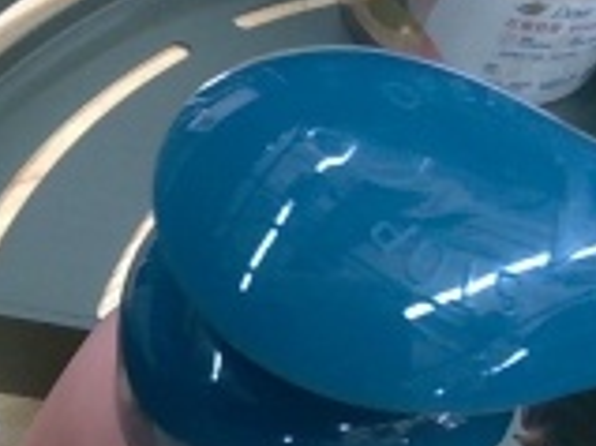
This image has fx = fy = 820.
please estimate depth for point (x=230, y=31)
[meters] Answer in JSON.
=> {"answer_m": 0.283}
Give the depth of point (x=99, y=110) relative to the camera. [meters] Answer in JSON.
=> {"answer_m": 0.253}
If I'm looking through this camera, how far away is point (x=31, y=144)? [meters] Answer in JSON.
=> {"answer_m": 0.240}
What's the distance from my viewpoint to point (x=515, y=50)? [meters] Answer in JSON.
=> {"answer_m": 0.260}
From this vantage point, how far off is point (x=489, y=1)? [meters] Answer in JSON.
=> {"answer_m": 0.248}
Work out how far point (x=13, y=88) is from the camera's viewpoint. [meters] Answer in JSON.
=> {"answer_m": 0.251}
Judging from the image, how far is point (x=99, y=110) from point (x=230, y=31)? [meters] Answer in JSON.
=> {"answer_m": 0.057}
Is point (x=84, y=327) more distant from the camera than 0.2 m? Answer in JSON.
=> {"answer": false}
